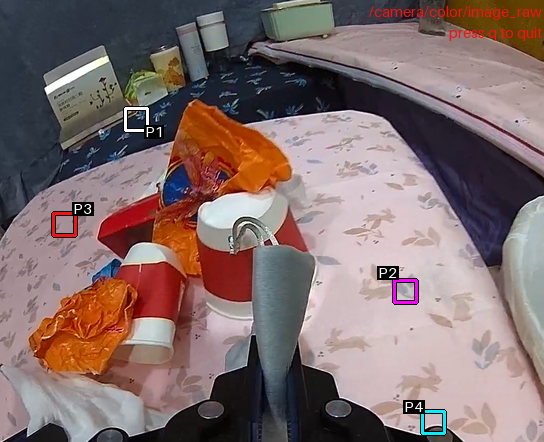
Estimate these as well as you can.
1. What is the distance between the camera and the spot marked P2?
Around 0.225 m
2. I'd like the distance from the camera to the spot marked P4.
Around 0.150 m
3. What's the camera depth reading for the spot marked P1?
Around 0.756 m
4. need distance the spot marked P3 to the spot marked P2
Around 0.440 m
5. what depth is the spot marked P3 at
Around 0.404 m
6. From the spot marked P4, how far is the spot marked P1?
Around 0.842 m
